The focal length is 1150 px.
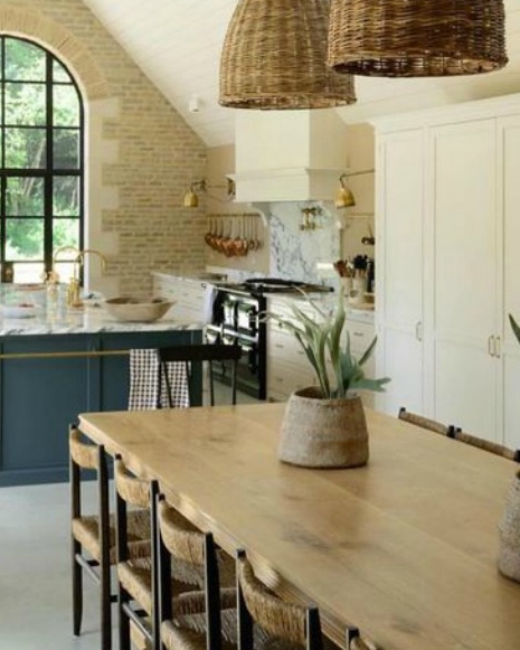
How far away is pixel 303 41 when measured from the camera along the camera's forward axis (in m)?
3.27

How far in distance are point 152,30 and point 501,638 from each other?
33.8 ft

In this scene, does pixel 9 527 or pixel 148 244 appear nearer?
pixel 9 527

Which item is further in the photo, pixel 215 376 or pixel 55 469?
pixel 215 376

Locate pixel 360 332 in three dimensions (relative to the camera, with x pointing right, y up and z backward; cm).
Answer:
(72, -6, -832)

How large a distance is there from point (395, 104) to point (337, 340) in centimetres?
570

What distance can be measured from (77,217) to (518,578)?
1116 centimetres

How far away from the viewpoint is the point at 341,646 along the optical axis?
228 centimetres

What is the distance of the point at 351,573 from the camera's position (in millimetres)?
2533

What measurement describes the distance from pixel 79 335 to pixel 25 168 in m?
6.46

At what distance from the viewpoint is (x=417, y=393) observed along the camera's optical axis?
24.0ft

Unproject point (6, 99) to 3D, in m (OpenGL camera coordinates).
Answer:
(-2.85, 2.54, -12.70)

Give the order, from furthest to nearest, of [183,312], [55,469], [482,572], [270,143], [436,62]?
[183,312] > [270,143] > [55,469] > [436,62] > [482,572]

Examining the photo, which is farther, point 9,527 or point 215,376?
point 215,376

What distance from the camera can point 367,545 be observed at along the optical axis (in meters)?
2.74

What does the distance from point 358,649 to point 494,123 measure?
484 cm

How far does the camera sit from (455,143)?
680 cm

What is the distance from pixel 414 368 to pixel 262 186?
355 cm

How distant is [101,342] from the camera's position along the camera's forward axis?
700 centimetres

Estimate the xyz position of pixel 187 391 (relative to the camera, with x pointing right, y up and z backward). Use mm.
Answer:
(-439, -398, -6906)

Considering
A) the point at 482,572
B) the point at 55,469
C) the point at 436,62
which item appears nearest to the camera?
the point at 482,572

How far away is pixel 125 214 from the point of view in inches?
519

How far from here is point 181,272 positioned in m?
13.1
